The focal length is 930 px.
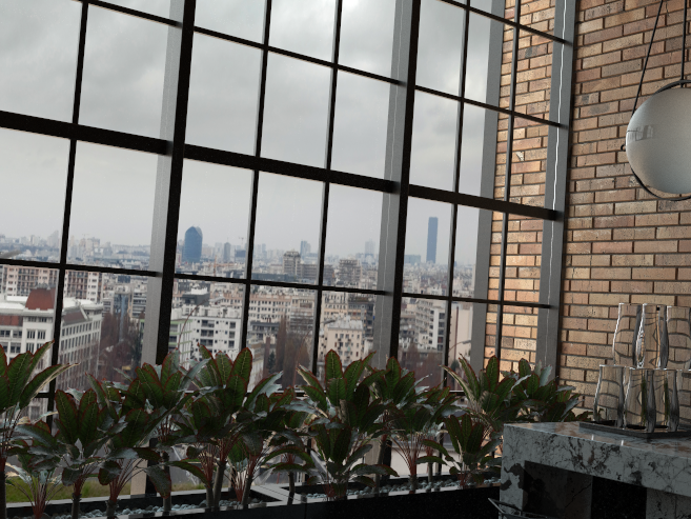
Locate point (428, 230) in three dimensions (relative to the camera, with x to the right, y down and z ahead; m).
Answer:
(0.44, -0.15, 4.87)

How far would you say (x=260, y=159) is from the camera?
4268 mm

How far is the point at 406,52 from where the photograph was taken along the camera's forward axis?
15.5ft

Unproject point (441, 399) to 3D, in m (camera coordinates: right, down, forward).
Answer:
(0.47, 0.68, 4.53)

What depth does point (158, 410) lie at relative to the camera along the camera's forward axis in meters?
3.49

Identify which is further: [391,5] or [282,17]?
[391,5]

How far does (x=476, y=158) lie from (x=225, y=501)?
232cm

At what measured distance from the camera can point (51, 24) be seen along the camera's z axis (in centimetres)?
375

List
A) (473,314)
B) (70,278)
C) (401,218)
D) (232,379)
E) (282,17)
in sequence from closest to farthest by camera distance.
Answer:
(232,379)
(70,278)
(282,17)
(401,218)
(473,314)

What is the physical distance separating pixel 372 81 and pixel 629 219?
1.61m

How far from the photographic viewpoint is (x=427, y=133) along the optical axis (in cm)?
487

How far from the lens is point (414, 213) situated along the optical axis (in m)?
4.82

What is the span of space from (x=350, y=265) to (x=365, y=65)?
1.00m

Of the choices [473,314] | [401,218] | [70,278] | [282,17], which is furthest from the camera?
[473,314]

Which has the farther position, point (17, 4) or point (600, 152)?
point (600, 152)

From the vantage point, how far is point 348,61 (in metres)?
4.58

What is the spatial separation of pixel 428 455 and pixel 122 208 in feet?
5.81

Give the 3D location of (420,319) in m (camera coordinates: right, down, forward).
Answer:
(0.39, 0.31, 4.83)

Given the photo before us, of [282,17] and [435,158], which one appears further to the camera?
[435,158]

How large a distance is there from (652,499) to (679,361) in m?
0.48

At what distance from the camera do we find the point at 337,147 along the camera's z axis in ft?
14.9

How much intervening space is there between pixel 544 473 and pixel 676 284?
2144mm

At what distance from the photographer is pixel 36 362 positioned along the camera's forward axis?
3274 mm
